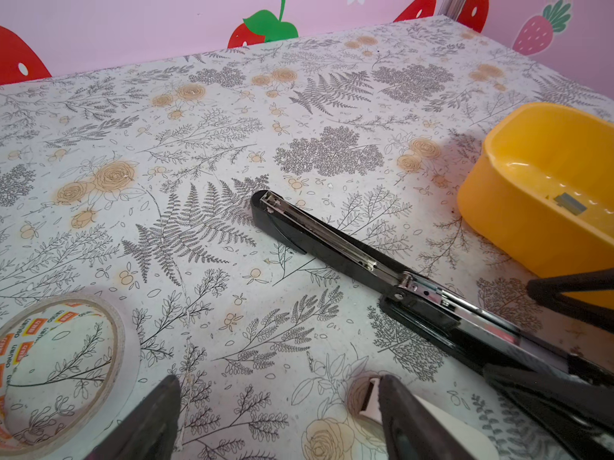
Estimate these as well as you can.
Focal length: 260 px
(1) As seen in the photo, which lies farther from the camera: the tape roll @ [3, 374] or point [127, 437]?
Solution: the tape roll @ [3, 374]
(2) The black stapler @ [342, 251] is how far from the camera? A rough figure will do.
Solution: 21cm
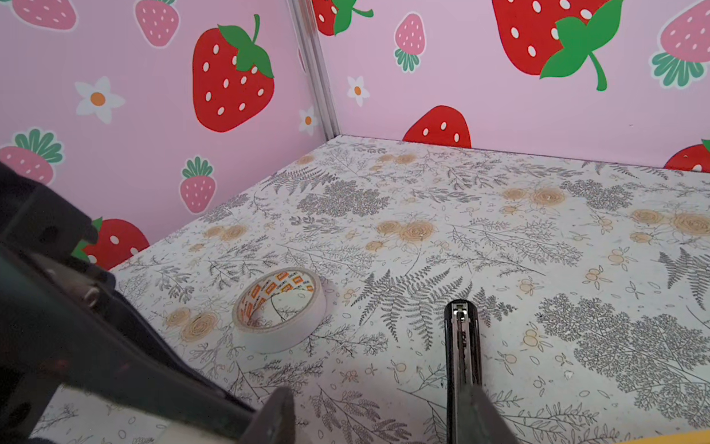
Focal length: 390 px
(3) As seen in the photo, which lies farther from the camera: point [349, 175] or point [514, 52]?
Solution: point [349, 175]
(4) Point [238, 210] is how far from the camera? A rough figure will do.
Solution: 66cm
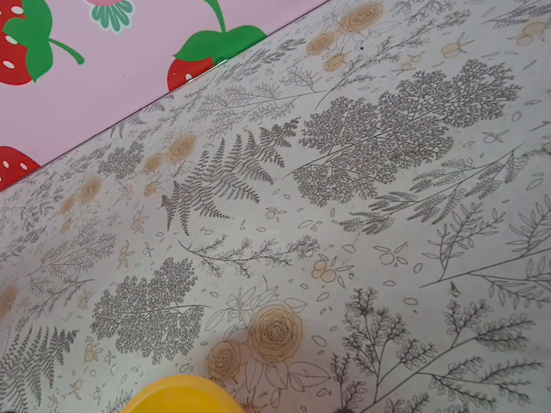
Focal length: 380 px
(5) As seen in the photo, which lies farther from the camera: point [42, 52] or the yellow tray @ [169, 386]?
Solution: point [42, 52]
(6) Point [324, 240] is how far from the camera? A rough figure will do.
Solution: 29cm
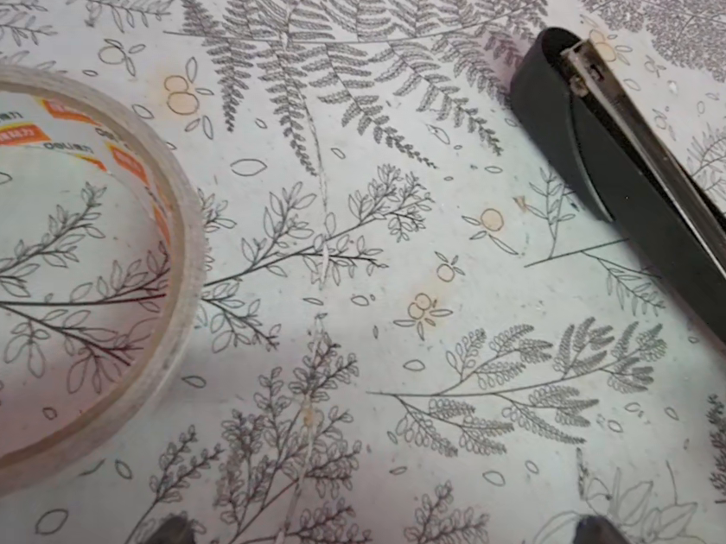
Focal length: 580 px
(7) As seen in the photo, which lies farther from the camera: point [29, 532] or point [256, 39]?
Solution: point [256, 39]
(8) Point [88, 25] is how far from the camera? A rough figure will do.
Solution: 17cm
